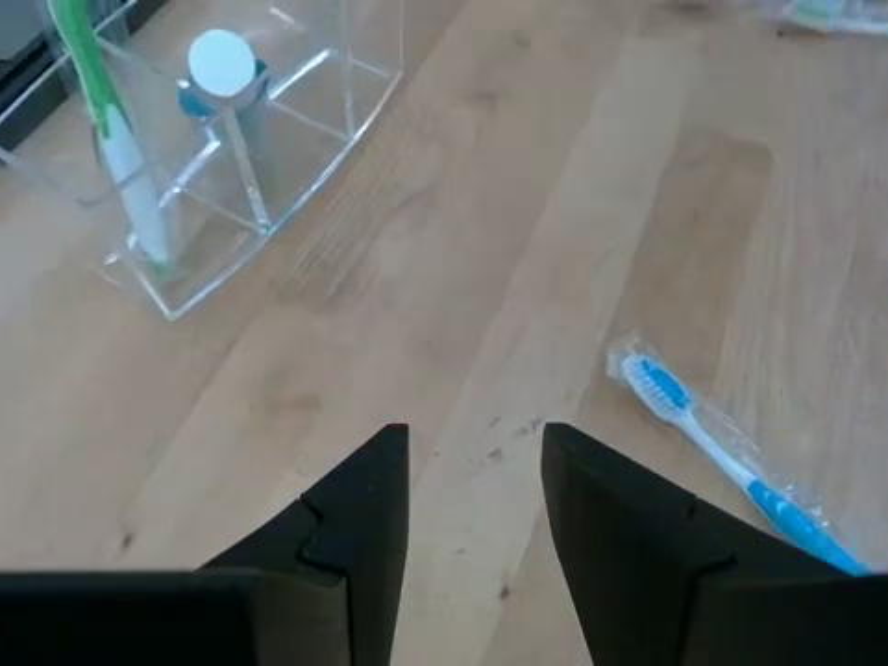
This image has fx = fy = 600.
A guess about which side of the blue toothbrush @ <739, 470> the white-capped tube @ <222, 74> is on turned out correct. Which side was guessed, left or right?
=> left
Sweeping left in the camera image, does the gripper travel toward or away from the blue toothbrush @ <739, 470>?
=> away from
Scanning sideways across the image, starting from which edge, right or left, would the white-capped tube @ <222, 74> turn up later?
=> right
